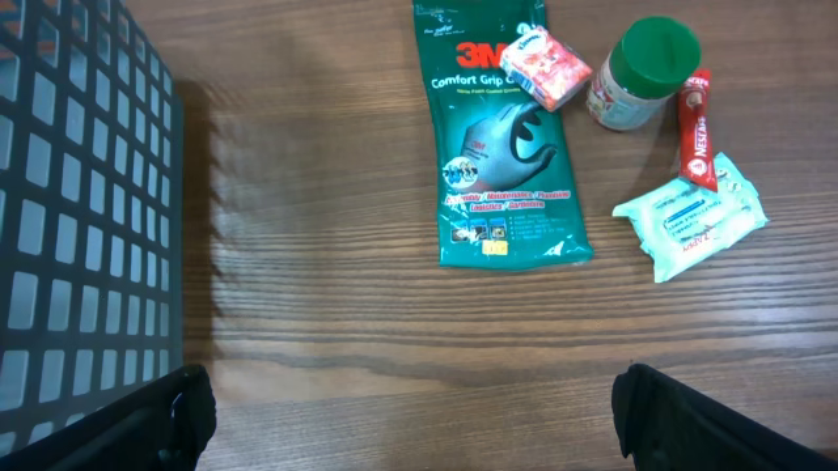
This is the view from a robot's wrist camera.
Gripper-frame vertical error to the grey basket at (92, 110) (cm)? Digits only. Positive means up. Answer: 3
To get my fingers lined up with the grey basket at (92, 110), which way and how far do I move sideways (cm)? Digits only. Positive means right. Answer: -21
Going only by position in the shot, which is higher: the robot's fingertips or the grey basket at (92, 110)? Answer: the grey basket at (92, 110)
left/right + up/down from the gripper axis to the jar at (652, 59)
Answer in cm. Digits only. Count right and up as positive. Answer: (19, 5)
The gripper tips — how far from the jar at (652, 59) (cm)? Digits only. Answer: 36
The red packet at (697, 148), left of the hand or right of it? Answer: right
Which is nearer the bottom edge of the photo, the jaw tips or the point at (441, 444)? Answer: the point at (441, 444)
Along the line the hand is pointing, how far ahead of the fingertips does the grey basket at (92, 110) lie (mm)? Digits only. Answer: 201
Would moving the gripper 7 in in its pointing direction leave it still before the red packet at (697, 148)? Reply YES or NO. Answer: YES
